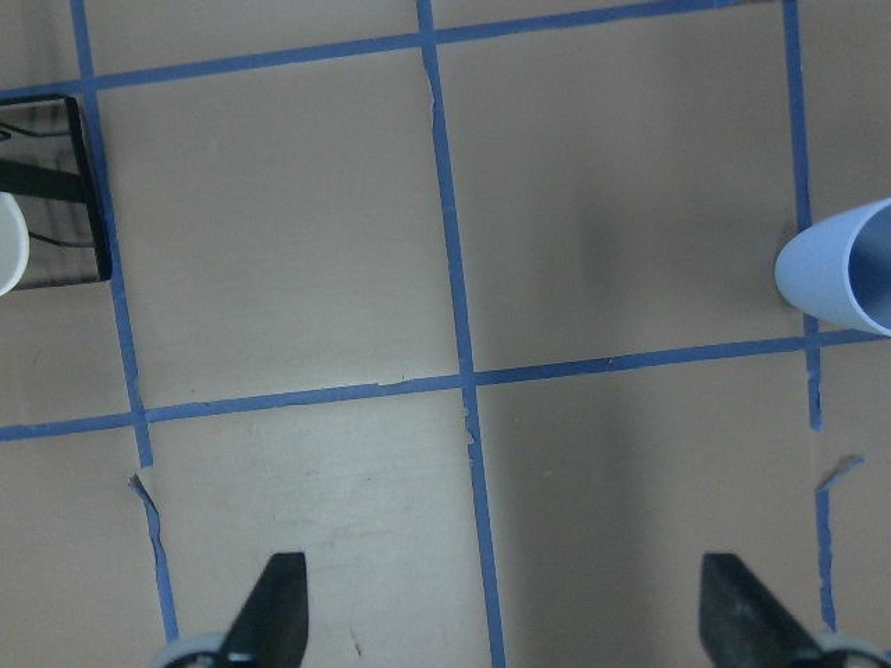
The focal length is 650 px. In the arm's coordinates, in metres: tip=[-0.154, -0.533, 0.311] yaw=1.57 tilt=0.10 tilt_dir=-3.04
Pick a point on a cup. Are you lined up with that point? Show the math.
Cup: pixel (833, 270)
Spot straight below the gripper: (474, 410)
Offset right in the picture ≈ 0.196 m
Offset up in the picture ≈ 0.087 m
Picture right, in the arm's axes = (cos(yaw), sin(yaw)) = (cos(1.57), sin(1.57)) = (0.001, 1.000)
Picture up, in the arm's axes = (-sin(yaw), cos(yaw)) = (-1.000, 0.001)
Move = offset right * picture right + offset up * picture up = 0.196 * (0.001, 1.000) + 0.087 * (-1.000, 0.001) = (-0.087, 0.196) m
Target = tip + move = (-0.154, -0.533) + (-0.087, 0.196) = (-0.241, -0.337) m
Distance to move = sqrt((-0.087)^2 + 0.196^2) = 0.214 m
Lined up (within 0.02 m)? 0.214 >= 0.02, so no
